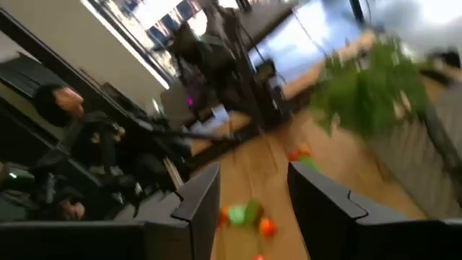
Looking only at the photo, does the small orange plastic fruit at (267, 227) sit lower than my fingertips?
Yes.

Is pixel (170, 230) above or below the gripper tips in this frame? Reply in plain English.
Pixel (170, 230) appears below the gripper tips in the frame.

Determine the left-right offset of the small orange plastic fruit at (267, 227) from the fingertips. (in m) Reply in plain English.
With respect to the gripper tips, the lateral displacement of the small orange plastic fruit at (267, 227) is 0.056 m to the right.

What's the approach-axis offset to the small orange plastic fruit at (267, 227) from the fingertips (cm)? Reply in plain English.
In the pointing direction, the distance still to close between the jaws and the small orange plastic fruit at (267, 227) is 29.7 cm.

